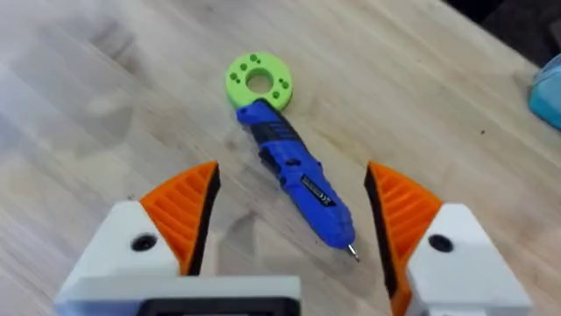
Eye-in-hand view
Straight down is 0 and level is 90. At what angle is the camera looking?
15 degrees
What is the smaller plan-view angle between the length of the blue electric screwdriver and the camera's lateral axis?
53 degrees
